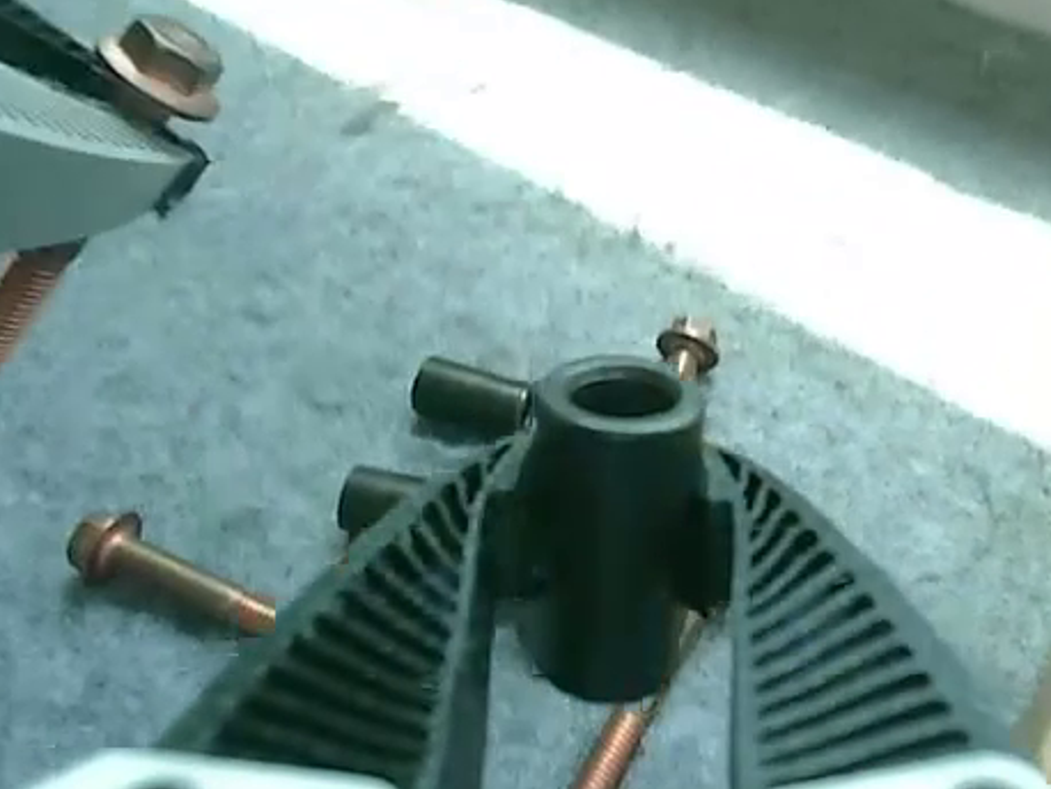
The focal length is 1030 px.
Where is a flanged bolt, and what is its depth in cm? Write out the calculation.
Pixel: (104, 547)
Opposite edges: (71, 534), (267, 598)
Size in the image = √((267 - 71)² + (598 - 534)²) = 206 px
Physical size ≈ 5.3 cm
Distance from the camera = focal length · physical size / size in the image = 1030 · 5.3 / 206 = 26.5 cm
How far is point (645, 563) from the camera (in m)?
0.12
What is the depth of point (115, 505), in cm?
29.0
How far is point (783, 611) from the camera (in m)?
0.10
